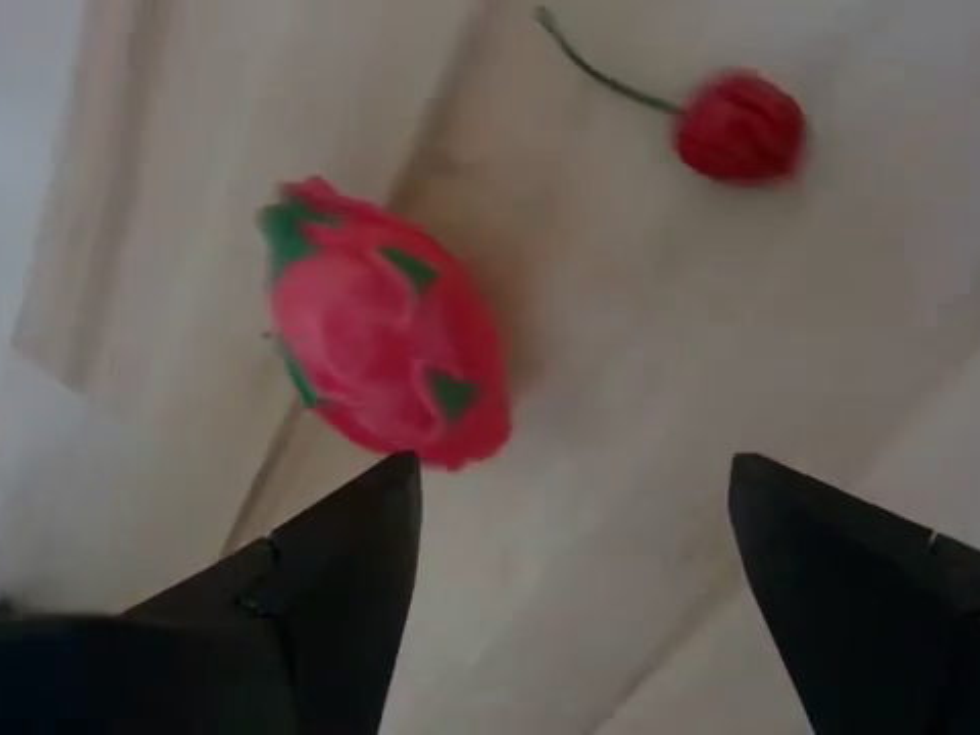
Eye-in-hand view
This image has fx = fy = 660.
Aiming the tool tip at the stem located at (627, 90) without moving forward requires 1.4cm to the right and 6.4cm up.
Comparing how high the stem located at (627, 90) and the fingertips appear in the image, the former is higher.
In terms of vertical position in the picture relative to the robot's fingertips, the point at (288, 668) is further down.
